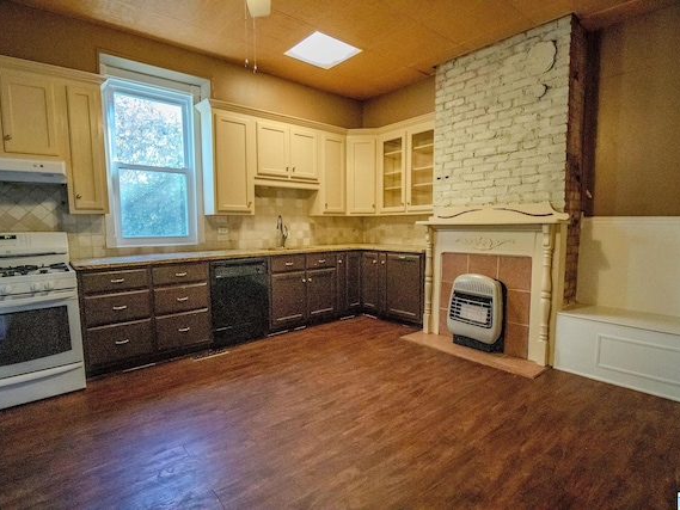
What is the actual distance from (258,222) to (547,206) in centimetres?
302

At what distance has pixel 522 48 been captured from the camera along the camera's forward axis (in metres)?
3.19

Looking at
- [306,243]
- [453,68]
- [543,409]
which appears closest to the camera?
[543,409]

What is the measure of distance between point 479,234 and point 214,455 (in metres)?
2.80

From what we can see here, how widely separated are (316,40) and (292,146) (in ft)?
3.80

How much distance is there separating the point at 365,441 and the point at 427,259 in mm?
2206

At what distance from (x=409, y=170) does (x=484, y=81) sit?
125cm

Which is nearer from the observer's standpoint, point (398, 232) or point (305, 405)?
point (305, 405)

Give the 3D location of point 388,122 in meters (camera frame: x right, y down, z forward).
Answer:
(0.67, -1.80, 4.85)

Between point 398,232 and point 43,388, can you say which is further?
point 398,232

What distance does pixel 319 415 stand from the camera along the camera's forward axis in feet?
7.37

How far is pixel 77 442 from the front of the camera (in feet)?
6.50

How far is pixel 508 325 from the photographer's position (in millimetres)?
3237

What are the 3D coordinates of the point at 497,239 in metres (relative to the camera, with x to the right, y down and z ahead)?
(1.45, -0.14, 3.27)

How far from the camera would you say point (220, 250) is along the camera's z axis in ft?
13.1

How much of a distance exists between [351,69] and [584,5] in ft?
7.24

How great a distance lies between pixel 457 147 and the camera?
12.1ft

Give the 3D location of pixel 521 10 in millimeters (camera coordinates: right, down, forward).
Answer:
(1464, -1972, 2875)

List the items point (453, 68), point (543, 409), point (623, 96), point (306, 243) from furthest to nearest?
point (306, 243) > point (453, 68) > point (623, 96) > point (543, 409)

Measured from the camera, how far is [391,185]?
4694 millimetres

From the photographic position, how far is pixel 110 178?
3.36 meters

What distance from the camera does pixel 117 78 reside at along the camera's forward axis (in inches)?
131

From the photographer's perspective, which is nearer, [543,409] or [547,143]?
[543,409]
